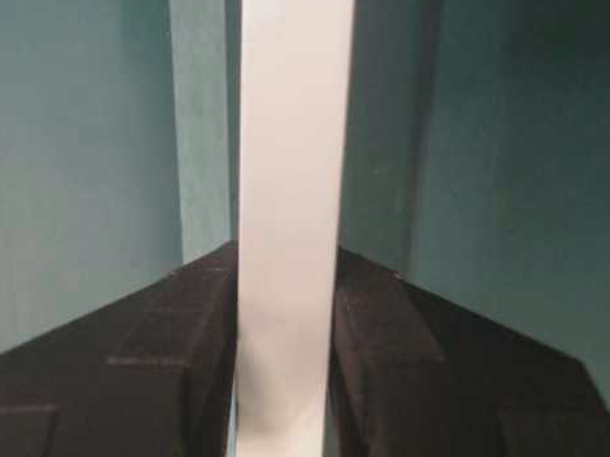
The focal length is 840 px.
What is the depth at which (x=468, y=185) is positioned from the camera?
0.673ft

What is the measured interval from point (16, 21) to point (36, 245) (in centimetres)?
5.6

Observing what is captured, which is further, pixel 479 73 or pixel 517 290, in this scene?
pixel 517 290

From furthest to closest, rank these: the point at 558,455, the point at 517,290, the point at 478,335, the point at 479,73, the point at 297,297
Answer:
the point at 517,290 > the point at 479,73 > the point at 297,297 > the point at 478,335 > the point at 558,455

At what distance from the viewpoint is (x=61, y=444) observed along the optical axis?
7.6 cm

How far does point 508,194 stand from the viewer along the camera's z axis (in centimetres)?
20.6

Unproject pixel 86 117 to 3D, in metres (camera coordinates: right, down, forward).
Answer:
(-0.051, -0.026, 0.194)

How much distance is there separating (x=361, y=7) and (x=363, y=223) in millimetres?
53

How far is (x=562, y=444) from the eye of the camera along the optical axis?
77mm

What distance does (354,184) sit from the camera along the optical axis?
204 mm

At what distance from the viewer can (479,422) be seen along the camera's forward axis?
0.081 m

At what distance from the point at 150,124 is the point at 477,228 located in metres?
0.084

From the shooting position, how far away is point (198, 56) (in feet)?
0.622

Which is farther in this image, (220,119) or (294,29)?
(220,119)

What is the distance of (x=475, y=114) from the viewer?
19.7 centimetres

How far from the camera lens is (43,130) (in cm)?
19.6

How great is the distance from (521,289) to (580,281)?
0.60 inches

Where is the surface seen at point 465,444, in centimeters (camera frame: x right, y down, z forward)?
(1.5, 2.0, 7.8)

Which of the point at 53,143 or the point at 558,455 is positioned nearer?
the point at 558,455

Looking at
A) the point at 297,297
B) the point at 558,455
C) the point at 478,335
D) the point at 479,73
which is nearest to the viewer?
the point at 558,455

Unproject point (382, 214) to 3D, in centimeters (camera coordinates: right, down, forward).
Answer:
(1.9, -0.4, 20.8)

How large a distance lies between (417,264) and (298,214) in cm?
9.8

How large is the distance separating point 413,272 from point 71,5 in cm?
10.4
